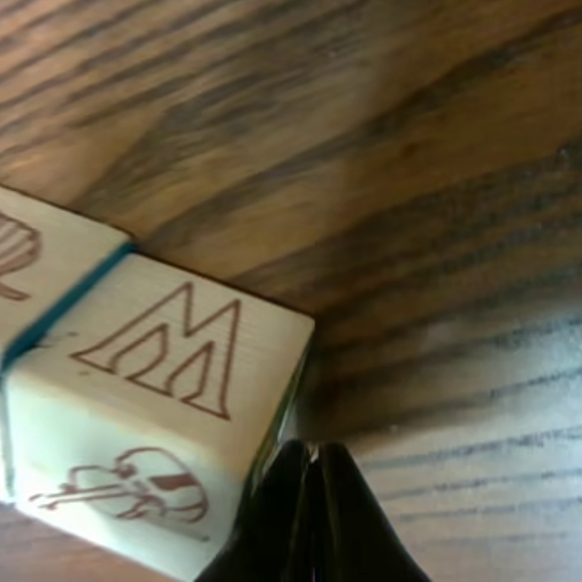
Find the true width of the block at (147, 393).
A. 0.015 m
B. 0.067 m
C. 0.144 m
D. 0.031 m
D.
